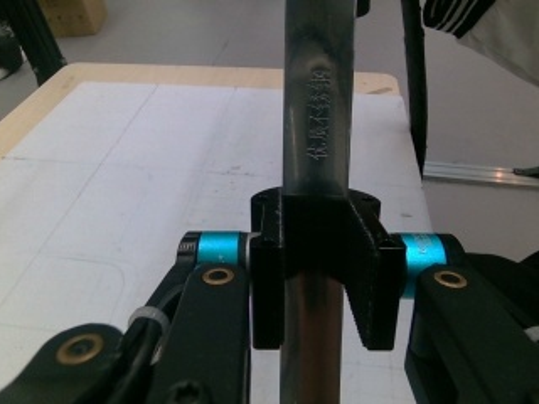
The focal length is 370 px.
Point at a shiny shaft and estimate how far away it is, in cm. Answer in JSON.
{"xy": [319, 19], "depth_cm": 9.7}
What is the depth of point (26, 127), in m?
0.518
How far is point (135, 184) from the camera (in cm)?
41.3
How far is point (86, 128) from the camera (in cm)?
49.3
